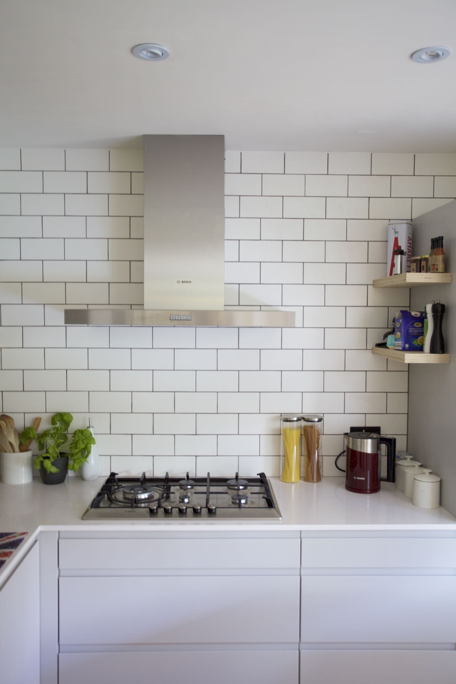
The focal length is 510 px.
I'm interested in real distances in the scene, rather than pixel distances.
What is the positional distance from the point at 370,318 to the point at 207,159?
1.07 m

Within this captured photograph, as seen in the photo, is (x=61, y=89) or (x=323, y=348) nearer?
(x=61, y=89)

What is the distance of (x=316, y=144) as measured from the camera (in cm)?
236

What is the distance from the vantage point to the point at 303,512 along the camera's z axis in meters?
2.06

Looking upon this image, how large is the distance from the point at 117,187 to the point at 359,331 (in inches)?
53.4

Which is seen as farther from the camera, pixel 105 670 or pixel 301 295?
pixel 301 295

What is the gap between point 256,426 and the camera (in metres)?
2.52

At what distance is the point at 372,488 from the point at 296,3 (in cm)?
187

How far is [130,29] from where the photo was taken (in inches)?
55.0

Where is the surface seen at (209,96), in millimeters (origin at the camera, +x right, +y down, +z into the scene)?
(-67, -876, 1837)

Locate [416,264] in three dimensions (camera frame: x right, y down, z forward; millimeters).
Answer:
(819, -336, 2238)

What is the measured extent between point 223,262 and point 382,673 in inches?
68.6

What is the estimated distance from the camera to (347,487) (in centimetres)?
234

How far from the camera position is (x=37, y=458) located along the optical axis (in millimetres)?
2375

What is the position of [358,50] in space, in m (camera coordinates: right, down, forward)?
(0.38, -0.85, 1.50)

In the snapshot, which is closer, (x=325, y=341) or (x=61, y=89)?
(x=61, y=89)

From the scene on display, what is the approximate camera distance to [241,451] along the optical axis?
2518 mm

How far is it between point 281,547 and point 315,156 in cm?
177

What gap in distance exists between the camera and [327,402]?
2.53 metres

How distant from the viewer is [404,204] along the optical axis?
8.16ft

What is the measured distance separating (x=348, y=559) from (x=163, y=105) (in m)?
1.85
